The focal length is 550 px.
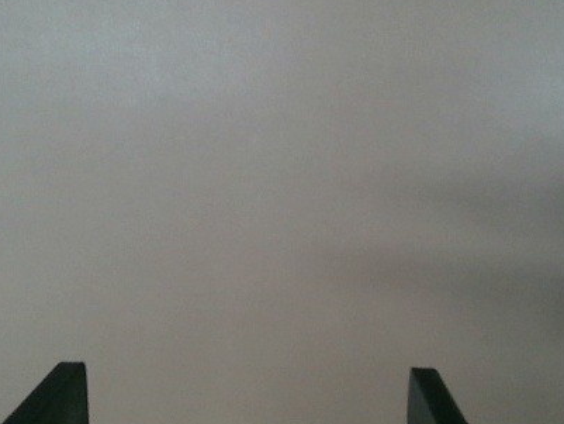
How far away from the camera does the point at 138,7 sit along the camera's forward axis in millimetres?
596

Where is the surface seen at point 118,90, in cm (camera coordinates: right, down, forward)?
(-18.5, -13.8, 61.4)

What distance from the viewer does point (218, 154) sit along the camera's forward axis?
621 millimetres

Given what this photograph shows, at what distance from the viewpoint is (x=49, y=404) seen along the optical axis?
129 mm

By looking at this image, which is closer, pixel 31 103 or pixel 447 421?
pixel 447 421

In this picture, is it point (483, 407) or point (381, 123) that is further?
point (483, 407)

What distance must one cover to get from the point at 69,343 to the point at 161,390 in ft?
0.415

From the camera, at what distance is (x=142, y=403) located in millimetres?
682

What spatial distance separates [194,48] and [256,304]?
0.304 m

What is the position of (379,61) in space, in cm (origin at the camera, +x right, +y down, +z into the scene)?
(10.7, -16.6, 59.5)

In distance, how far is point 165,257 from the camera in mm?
646

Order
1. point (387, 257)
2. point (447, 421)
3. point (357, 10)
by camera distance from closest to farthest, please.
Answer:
point (447, 421), point (357, 10), point (387, 257)

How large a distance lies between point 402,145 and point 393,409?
12.52 inches

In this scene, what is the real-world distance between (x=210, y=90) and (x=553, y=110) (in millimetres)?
382

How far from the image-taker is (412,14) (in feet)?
1.918

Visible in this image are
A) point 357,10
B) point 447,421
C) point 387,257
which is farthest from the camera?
point 387,257

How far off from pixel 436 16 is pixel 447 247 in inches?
10.16

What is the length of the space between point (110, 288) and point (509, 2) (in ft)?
1.831

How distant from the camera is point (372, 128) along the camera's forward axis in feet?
1.996

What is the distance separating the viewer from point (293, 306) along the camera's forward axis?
0.650 meters

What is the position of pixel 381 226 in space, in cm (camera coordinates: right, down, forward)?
(11.4, 1.6, 62.7)

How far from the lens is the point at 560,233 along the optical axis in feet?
2.035
